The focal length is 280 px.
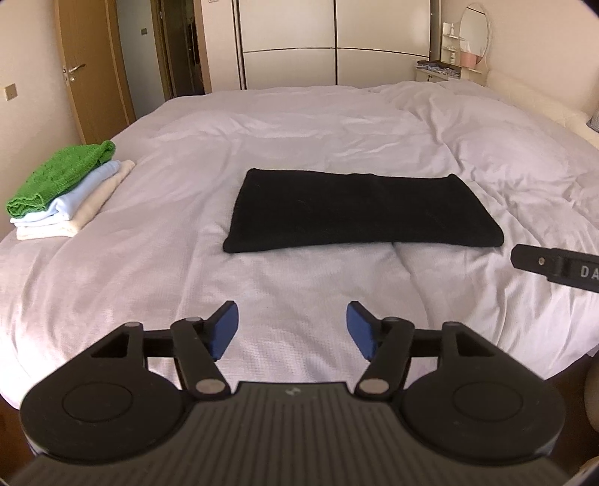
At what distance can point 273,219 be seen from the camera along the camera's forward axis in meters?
0.401

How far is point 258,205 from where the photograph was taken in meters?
0.433

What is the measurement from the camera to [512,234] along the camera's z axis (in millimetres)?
379

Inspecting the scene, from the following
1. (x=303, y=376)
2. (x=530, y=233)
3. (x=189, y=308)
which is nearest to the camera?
(x=303, y=376)

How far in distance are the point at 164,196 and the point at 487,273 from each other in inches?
23.44

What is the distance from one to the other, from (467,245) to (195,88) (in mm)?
4241

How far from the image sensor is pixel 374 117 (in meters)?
0.850

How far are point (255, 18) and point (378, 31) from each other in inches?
39.14

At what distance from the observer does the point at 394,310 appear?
0.302m

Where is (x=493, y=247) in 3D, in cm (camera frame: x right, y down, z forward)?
(31.3, 1.1, 35.4)

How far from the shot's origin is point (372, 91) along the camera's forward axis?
120.4 centimetres

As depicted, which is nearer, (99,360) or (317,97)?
(99,360)

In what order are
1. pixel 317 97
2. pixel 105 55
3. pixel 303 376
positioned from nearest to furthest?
pixel 303 376 < pixel 317 97 < pixel 105 55

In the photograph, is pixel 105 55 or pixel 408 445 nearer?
pixel 408 445

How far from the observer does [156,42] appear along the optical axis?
7.807 feet

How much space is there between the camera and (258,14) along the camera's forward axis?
5.404 ft

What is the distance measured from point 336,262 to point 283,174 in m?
0.231

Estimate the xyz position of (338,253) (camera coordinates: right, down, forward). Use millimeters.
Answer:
(60, 17, 372)

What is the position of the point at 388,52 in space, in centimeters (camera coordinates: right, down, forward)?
(78.5, -156.0, 183.1)

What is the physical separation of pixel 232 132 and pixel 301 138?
0.201 m

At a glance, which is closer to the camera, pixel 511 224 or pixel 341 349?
pixel 341 349

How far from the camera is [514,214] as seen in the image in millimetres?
444

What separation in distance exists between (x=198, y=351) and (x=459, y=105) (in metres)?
1.050
